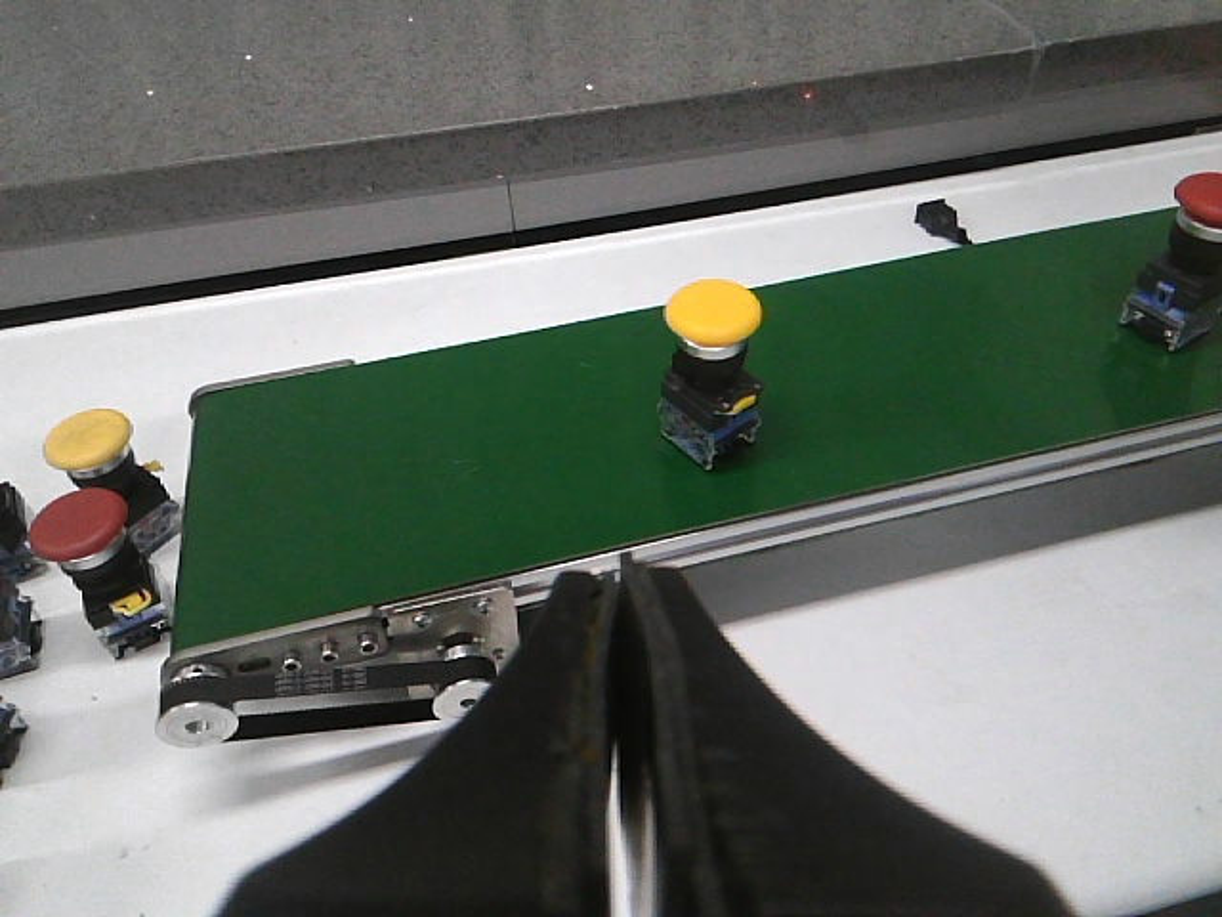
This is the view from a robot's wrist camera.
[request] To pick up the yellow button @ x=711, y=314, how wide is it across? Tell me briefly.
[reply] 3.7 cm, roughly.
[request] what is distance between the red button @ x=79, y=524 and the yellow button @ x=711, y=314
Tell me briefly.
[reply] approx 27.6 cm
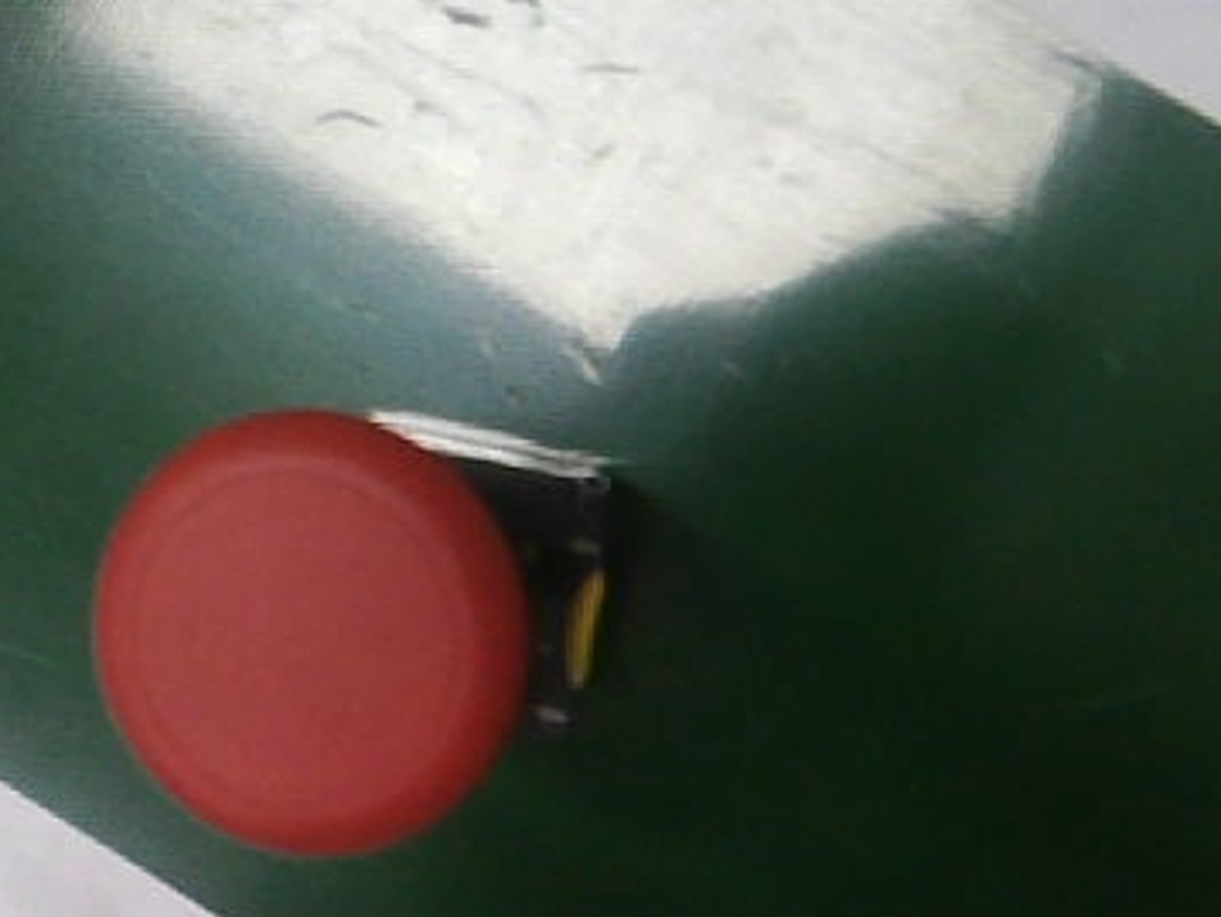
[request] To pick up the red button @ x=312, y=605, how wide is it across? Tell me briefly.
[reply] 3.6 cm, roughly.
